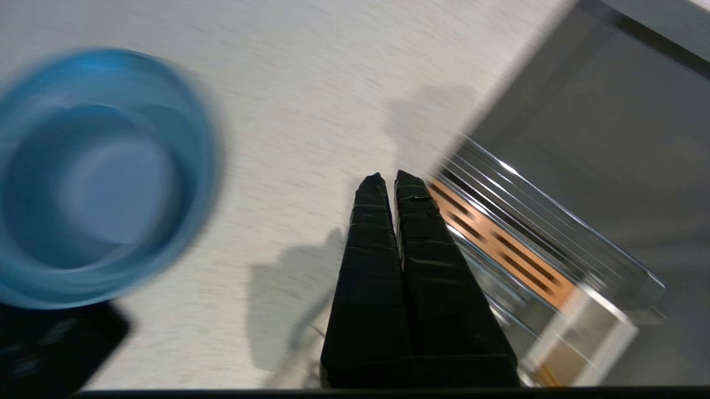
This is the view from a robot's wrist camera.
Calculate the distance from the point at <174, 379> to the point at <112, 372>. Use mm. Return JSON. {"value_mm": 51}
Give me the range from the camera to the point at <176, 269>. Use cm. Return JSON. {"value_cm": 28.1}
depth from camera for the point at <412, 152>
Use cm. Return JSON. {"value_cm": 27.5}
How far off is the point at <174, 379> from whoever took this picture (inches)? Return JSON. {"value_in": 10.5}
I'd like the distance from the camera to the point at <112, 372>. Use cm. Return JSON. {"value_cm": 27.4}
